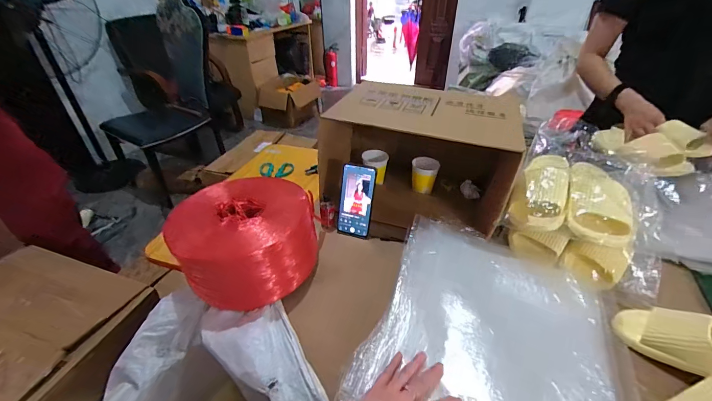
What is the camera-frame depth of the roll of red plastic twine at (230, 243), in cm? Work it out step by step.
Edges: (165, 243), (318, 244)
True span across the line of sight ~ 29.9 cm
Span in pixels = sqrt((318 - 165)**2 + (244 - 243)**2) = 153 px
Focal length ~ 320 px
Depth = focal length * true span / span in pixels = 320 * 29.9 / 153 = 62.5 cm
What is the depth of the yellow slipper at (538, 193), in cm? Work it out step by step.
Edges: (541, 155), (541, 231)
True span across the line of sight ~ 15.8 cm
Span in pixels = 231 - 155 = 76 px
Depth = focal length * true span / span in pixels = 320 * 15.8 / 76 = 66.5 cm
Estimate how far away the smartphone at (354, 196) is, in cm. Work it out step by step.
Edges: (361, 165), (352, 236)
True span across the line of sight ~ 15.6 cm
Span in pixels = sqrt((361 - 352)**2 + (236 - 165)**2) = 72 px
Depth = focal length * true span / span in pixels = 320 * 15.6 / 72 = 69.3 cm
